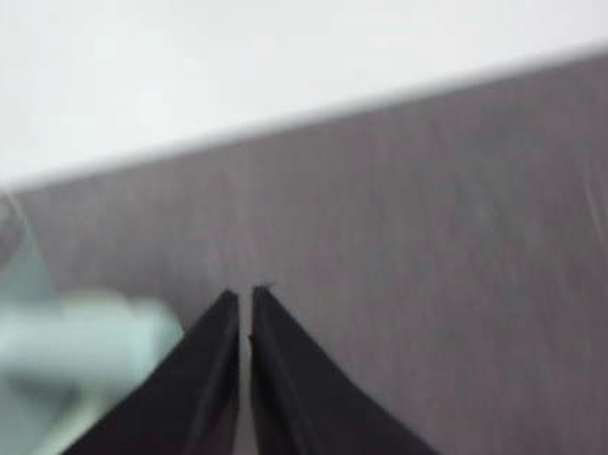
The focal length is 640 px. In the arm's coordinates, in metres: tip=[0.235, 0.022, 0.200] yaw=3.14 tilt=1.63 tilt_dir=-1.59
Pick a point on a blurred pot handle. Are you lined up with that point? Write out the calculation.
Blurred pot handle: at (77, 337)
Going straight down, the gripper lands: below the image
Offset right in the image ≈ -0.088 m
Offset up in the image ≈ 0.114 m
Image right, in the arm's axes = (cos(yaw), sin(yaw)) = (cos(3.14), sin(3.14)) = (-1.000, 0.002)
Image up, in the arm's axes = (-sin(yaw), cos(yaw)) = (-0.002, -1.000)
Move = offset right × image right + offset up × image up = -0.088 × (-1.000, 0.002) + 0.114 × (-0.002, -1.000) = (0.088, -0.114) m
New position = tip + move = (0.235, 0.022) + (0.088, -0.114) = (0.323, -0.092) m
Length of the move = √(0.088² + (-0.114)²) = 0.144 m
Lined up (within 0.02 m)? 0.144 ≥ 0.02, so no
